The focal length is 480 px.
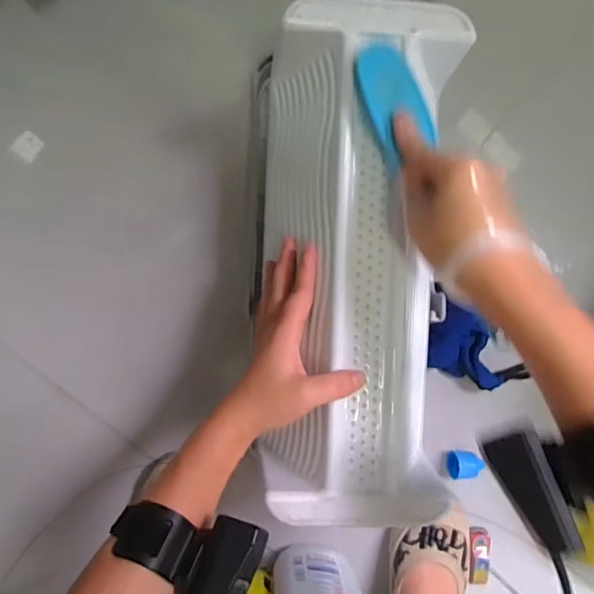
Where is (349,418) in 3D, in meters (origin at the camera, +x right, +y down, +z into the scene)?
(0.042, 0.097, 0.381)

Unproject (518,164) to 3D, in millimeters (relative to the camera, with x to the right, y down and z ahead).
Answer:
(281, -168, 612)

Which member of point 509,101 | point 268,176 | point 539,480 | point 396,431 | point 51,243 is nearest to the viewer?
point 539,480

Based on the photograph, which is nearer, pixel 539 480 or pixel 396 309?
pixel 539 480

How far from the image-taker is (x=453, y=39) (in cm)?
38.0

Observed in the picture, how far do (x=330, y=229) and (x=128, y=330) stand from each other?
0.956 feet

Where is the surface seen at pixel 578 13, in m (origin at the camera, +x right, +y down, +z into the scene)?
(0.335, -0.337, 0.575)

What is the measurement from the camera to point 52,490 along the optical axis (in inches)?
21.12

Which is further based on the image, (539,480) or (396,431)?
(396,431)

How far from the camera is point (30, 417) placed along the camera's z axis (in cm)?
54.5

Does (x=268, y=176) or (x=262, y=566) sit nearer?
(x=268, y=176)

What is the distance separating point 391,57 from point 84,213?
1.216 feet

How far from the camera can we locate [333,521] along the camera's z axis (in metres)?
0.38

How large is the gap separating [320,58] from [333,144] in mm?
74

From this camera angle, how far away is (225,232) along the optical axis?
56.2cm

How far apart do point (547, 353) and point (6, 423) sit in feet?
1.83

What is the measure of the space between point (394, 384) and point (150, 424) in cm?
30.6

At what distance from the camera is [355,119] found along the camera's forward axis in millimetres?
371

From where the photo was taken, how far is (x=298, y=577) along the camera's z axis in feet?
1.65

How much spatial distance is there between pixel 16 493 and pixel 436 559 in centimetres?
48.1

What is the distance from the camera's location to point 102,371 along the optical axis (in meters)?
0.54

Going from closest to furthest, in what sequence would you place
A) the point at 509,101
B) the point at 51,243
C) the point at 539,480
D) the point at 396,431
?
the point at 539,480 → the point at 396,431 → the point at 51,243 → the point at 509,101

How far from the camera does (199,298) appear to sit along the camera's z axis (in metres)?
0.56
